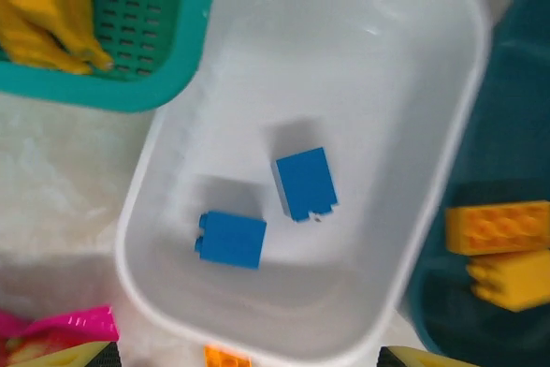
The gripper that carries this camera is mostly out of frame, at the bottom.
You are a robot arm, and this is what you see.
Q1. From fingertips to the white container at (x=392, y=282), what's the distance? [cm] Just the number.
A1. 14.6

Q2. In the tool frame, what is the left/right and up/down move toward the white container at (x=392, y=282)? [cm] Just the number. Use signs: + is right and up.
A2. [8.4, -5.0]

